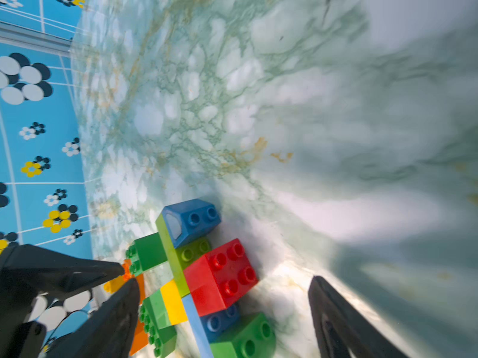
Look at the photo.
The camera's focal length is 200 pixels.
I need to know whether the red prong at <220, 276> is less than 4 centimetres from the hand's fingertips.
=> yes
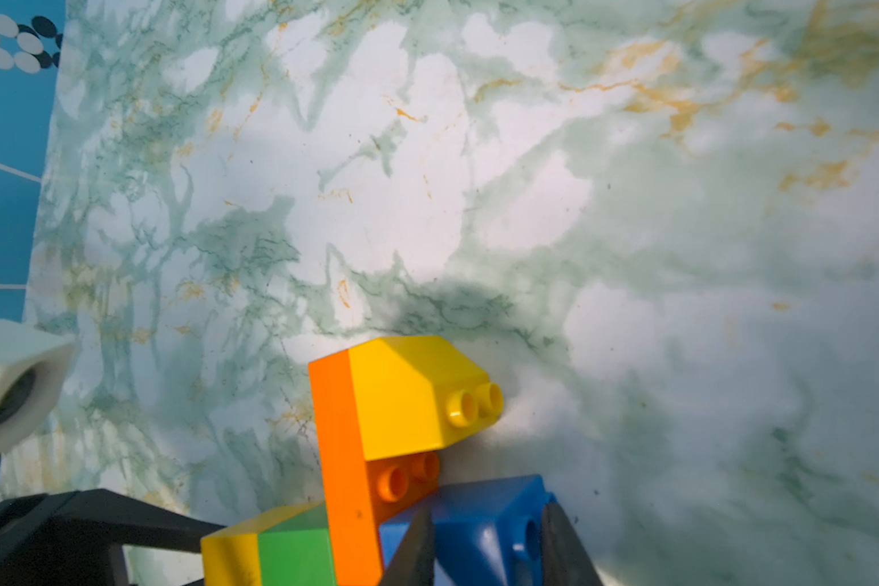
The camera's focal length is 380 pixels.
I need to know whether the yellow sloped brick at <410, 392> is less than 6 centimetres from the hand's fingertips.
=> yes
